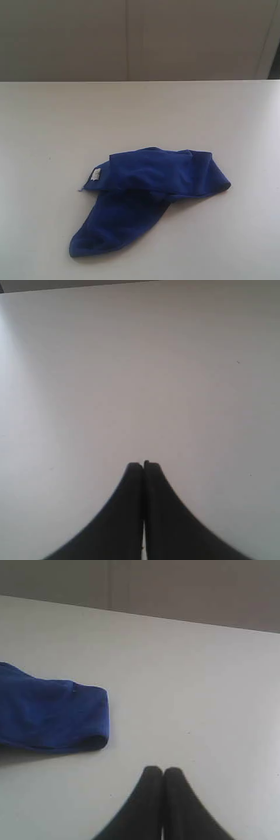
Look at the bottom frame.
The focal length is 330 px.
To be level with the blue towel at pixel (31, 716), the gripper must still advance 26.1 cm.
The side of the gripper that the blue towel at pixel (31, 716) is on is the left.
